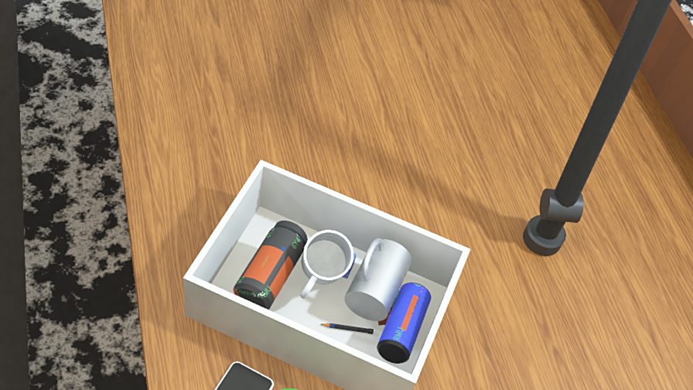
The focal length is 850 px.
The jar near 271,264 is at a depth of 4.4 ft.
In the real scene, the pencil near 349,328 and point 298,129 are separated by 1.4 ft, point to point.
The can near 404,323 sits 4.3 ft from the camera.
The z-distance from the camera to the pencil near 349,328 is 4.6 ft.
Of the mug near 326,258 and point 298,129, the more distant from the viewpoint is point 298,129.
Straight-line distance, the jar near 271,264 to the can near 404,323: 0.7 ft.
